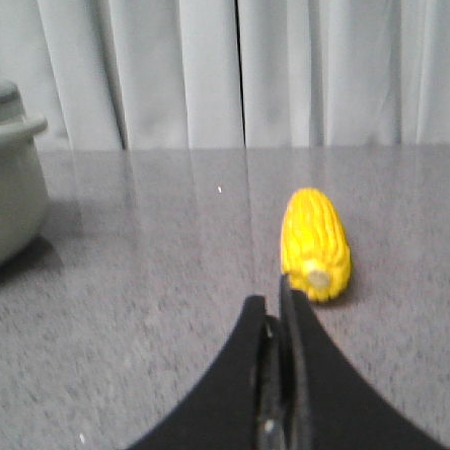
[INFO] tool tip to the corn at pixel 314,249 along axis: 21.3 cm.
[INFO] lateral correction for the corn at pixel 314,249: Right: 2.8 cm.
